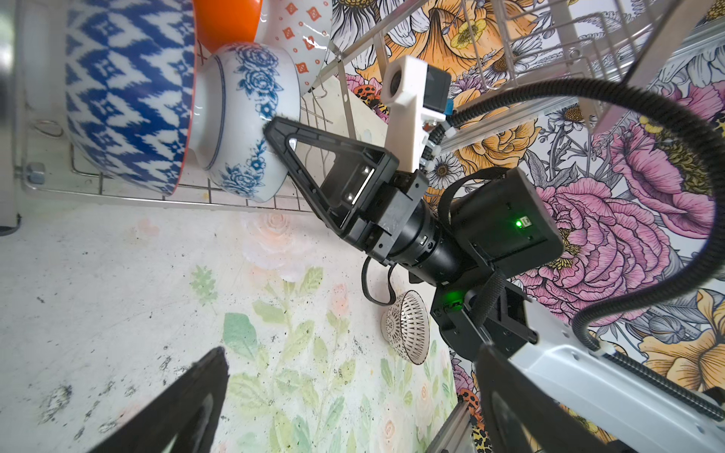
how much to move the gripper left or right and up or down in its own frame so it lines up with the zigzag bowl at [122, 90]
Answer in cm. 10.1 centimeters left, then 8.5 centimeters up.
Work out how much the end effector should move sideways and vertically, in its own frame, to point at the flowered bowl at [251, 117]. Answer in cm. 6.2 centimeters left, then 6.9 centimeters up.
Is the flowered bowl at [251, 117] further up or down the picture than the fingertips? Up.
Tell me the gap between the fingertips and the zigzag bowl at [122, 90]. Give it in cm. 14.6 centimeters.
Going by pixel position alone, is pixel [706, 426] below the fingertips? Yes.
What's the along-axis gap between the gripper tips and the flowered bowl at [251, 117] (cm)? 11.0 centimeters.
